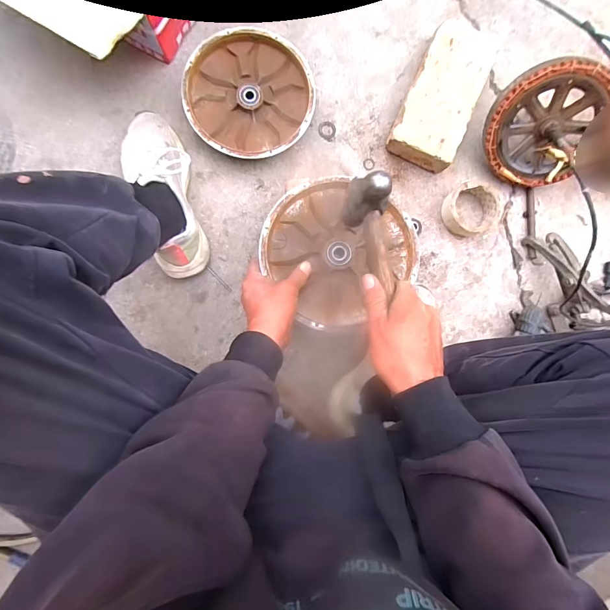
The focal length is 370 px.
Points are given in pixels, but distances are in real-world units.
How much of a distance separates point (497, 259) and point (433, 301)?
163 mm

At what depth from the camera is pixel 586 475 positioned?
308mm

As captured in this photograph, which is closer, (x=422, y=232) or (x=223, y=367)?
(x=223, y=367)

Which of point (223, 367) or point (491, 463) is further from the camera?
point (223, 367)

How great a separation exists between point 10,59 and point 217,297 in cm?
53.6

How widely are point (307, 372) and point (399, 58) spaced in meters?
0.597

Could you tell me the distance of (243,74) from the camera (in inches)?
25.32

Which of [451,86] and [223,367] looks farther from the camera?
[451,86]

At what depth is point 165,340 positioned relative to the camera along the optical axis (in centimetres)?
63.7

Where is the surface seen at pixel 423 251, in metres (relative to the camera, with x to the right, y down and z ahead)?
(0.216, -0.097, 0.682)

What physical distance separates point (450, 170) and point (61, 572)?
29.25 inches

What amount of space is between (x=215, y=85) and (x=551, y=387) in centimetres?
65.2

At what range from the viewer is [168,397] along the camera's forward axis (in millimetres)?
337

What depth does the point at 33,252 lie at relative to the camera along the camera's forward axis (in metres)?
0.254

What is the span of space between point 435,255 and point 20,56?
2.613ft

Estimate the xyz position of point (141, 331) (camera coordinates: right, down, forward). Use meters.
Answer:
(-0.279, 0.046, 0.639)

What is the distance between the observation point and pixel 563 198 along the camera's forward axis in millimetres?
706

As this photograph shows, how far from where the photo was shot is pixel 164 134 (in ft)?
2.010

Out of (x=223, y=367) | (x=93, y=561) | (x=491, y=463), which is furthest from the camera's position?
(x=223, y=367)

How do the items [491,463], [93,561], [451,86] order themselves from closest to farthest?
[93,561], [491,463], [451,86]

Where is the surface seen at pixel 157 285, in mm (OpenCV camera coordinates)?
(-252, -33, 639)

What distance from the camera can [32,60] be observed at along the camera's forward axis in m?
0.638

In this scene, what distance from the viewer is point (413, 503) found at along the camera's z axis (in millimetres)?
322
